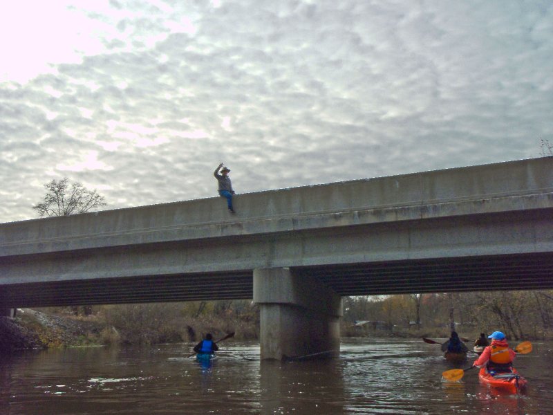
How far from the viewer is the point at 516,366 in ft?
56.9

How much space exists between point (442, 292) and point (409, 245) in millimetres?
10627

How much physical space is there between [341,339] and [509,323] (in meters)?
15.9

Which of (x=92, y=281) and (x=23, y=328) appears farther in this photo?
(x=23, y=328)

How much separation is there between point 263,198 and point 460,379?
8143 millimetres

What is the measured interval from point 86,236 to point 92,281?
234 cm

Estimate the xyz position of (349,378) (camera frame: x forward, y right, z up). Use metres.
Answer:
(12.65, 1.77, -4.16)

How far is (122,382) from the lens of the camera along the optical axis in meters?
12.3

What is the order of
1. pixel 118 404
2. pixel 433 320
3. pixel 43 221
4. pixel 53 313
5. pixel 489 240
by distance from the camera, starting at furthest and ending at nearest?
pixel 433 320, pixel 53 313, pixel 43 221, pixel 489 240, pixel 118 404

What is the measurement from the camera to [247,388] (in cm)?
1066

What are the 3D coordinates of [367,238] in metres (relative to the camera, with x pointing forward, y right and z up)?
(15.88, 2.77, -0.96)

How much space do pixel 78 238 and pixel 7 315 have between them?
14.0m

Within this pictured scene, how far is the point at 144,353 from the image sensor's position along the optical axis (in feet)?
84.1

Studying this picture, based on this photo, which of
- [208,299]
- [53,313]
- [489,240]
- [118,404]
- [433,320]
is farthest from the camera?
[433,320]

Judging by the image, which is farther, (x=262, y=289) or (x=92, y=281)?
(x=92, y=281)

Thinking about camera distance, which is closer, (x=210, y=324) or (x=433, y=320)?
(x=210, y=324)

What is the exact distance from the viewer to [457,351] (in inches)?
778

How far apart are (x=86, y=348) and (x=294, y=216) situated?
20.5 metres

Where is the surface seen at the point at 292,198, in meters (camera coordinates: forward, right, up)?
(16.86, 0.50, 0.28)

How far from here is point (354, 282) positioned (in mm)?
21453

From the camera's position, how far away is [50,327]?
33188 millimetres

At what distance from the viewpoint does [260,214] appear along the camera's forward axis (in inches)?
678

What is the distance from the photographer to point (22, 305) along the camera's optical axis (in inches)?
1180
